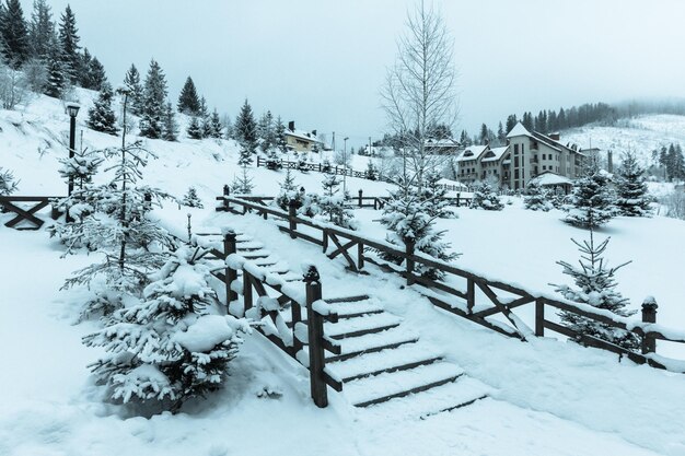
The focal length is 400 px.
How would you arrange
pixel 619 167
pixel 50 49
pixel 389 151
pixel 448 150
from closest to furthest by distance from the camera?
pixel 448 150, pixel 619 167, pixel 50 49, pixel 389 151

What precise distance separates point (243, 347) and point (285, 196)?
36.3ft

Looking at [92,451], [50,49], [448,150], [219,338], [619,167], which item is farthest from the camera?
[50,49]

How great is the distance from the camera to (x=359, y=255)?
32.3ft

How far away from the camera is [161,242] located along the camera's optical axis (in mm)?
7254

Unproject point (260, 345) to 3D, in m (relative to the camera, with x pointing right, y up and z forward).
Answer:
(-1.29, -1.85, 6.31)

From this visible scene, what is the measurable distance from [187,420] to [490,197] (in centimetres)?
2802

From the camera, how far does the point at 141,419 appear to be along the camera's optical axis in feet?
14.6

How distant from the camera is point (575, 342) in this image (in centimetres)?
653

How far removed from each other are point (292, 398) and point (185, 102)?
74648 millimetres

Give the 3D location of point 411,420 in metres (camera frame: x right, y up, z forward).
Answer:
(0.95, -2.64, 5.48)

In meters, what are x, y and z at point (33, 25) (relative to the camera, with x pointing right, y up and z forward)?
(-52.06, 34.09, 67.31)

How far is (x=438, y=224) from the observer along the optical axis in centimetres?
1984

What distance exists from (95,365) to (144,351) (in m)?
1.07

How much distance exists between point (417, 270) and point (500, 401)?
4.82m

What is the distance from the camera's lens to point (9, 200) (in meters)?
11.3

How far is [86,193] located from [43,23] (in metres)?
84.5

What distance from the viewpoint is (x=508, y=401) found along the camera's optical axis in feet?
20.3

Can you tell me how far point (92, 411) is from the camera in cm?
440

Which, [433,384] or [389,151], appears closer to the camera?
[433,384]

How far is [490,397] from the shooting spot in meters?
6.32

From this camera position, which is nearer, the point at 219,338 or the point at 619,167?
the point at 219,338

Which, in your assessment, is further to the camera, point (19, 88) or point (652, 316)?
point (19, 88)
